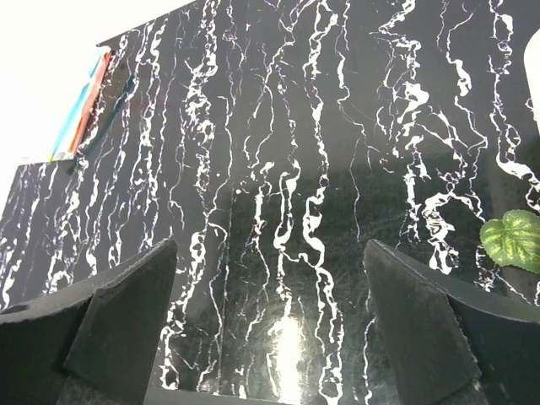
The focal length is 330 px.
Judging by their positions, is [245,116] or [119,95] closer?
[245,116]

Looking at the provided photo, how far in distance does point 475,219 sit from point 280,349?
0.820 feet

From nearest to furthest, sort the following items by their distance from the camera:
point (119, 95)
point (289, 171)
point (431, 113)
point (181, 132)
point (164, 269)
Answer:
point (164, 269) → point (431, 113) → point (289, 171) → point (181, 132) → point (119, 95)

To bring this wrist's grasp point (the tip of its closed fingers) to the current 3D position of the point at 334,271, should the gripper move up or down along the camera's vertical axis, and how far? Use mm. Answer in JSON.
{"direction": "down", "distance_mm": 55}

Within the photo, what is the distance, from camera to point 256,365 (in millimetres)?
378

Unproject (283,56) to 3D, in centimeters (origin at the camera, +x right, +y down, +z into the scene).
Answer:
(1.6, -23.4, 51.5)

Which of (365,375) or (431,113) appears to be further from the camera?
(431,113)

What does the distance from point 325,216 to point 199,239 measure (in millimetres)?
184

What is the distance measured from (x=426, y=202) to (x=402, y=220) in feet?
0.105

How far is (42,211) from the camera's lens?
653 mm

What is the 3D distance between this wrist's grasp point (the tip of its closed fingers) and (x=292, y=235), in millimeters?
264

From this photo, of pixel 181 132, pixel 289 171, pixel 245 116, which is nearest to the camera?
pixel 289 171

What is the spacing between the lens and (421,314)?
9.4 centimetres

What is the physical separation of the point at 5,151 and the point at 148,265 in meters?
0.890

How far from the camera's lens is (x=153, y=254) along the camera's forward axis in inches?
4.93

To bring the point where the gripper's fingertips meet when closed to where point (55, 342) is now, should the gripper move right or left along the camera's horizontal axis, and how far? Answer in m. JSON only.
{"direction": "left", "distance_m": 0.043}

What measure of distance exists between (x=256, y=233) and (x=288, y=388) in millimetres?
184

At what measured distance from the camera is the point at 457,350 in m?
0.076

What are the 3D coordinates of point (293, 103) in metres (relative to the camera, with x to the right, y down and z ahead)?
(0.029, -0.149, 0.478)

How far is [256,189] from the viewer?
17.96 inches

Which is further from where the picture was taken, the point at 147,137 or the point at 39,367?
the point at 147,137

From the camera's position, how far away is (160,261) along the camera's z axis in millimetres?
130

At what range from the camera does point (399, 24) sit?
1.462 ft

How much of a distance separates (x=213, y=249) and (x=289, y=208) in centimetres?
12.2

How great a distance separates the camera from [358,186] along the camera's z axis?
396 millimetres

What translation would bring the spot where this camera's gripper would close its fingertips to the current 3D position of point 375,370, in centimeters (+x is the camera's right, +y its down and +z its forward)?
(10.3, 14.5, 17.8)

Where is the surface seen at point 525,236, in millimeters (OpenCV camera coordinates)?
(231, 28, 299)
